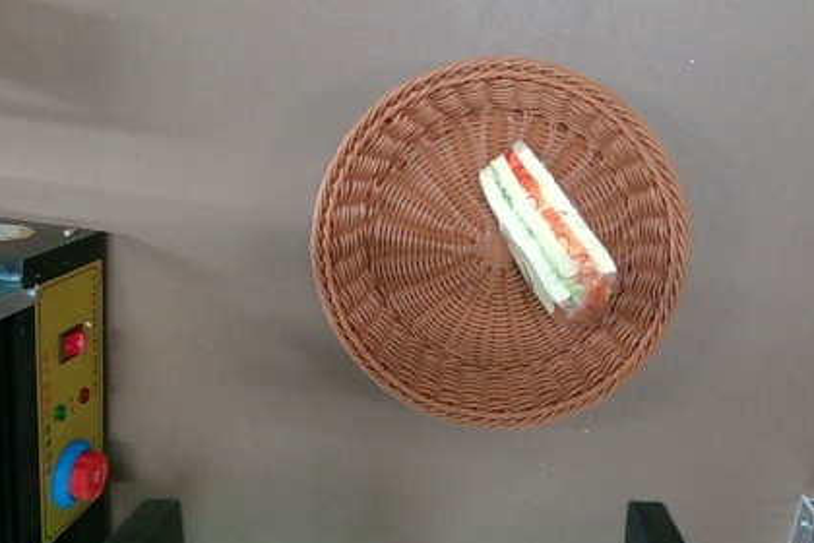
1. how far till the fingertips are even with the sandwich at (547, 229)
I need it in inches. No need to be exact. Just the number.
15
